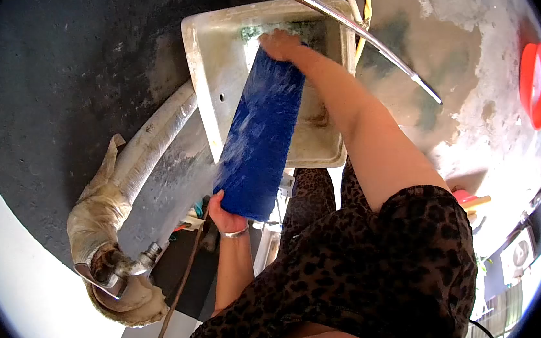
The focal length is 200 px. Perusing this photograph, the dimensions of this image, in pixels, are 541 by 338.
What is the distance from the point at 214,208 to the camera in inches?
15.13

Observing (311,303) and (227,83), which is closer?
(311,303)

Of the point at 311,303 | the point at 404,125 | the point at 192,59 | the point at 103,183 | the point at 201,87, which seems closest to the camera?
the point at 311,303

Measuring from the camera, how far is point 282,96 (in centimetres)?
39.8

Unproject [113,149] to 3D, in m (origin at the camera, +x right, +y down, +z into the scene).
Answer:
(-0.259, -0.027, 0.252)

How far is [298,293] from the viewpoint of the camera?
0.191 metres

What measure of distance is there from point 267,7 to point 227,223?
1.590 ft

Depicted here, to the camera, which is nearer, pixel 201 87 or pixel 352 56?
pixel 352 56

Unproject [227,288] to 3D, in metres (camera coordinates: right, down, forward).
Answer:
(-0.090, 0.261, 0.369)

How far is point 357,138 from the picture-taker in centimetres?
26.6

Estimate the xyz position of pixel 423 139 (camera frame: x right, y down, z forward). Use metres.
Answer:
(0.896, -0.147, 0.897)

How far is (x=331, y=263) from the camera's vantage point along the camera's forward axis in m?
0.212

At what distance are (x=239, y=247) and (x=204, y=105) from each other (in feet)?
1.162

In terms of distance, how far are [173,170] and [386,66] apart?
3.197ft

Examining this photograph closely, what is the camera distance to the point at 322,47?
0.560m

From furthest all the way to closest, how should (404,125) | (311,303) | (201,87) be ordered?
(404,125) > (201,87) > (311,303)

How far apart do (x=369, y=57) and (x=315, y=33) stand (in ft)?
1.216

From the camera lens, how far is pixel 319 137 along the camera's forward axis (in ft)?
2.152

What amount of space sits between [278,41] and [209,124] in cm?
28.3

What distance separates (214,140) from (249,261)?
33.7 centimetres

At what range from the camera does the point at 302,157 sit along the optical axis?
0.602 metres

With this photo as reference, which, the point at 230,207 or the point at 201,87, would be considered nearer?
the point at 230,207

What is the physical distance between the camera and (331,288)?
7.06 inches
